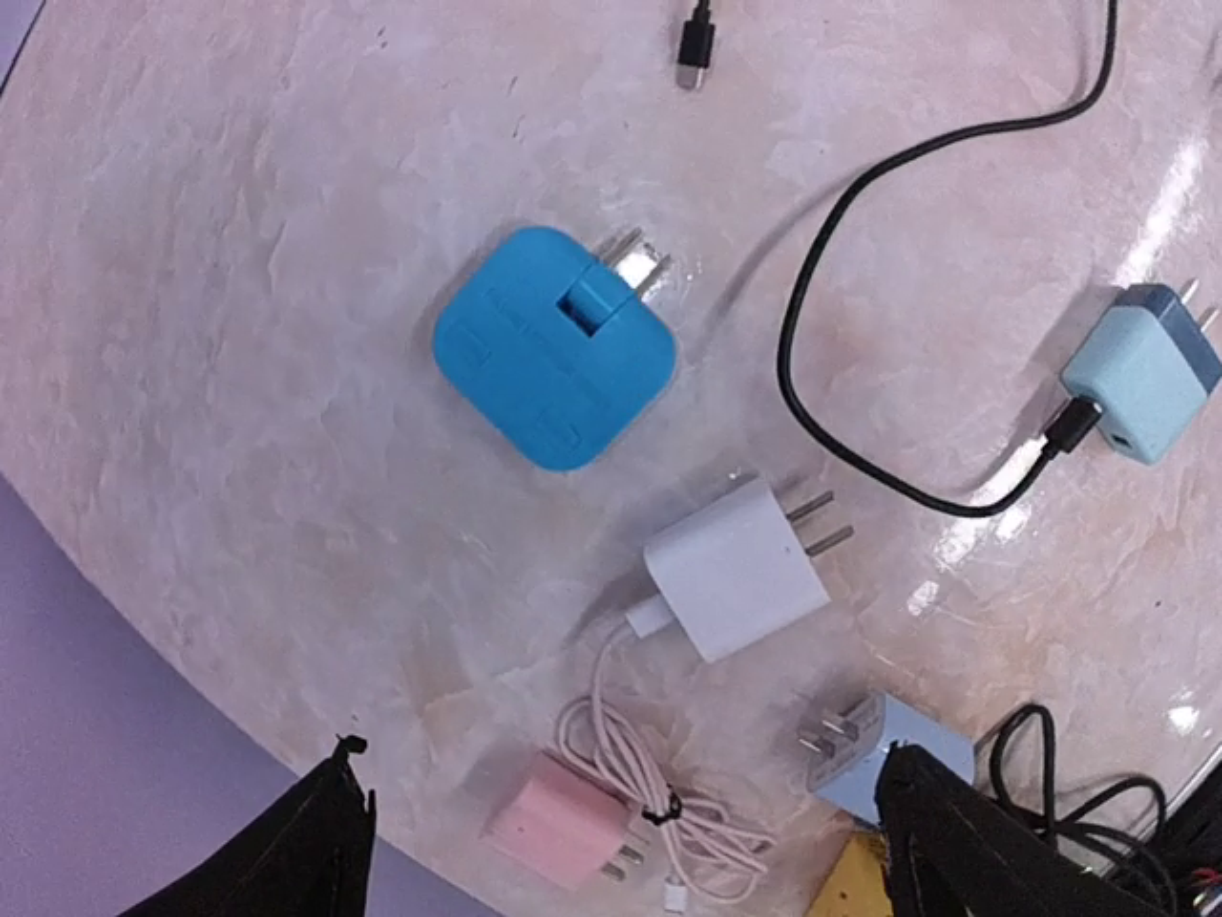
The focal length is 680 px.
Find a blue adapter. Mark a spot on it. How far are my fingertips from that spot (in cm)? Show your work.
Where the fingertips would meet: at (621, 793), depth ≈ 9.4 cm
Blue adapter: at (548, 342), depth ≈ 19.6 cm
Forward = object depth − fingertip depth = 19.6 − 9.4 = 10.2 cm
Right of the fingertips ≈ -2.0 cm
Down from the fingertips ≈ -8.5 cm
Distance = √(forward² + right² + down²) = √(10.2² + (-2.0)² + (-8.5)²) = 13.4 cm
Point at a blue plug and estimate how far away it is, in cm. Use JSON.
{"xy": [1148, 363], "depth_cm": 15.8}
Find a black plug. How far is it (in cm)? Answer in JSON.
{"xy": [697, 29], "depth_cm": 17.7}
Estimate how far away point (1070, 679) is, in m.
0.205
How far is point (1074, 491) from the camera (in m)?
0.194
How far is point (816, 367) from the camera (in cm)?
20.1
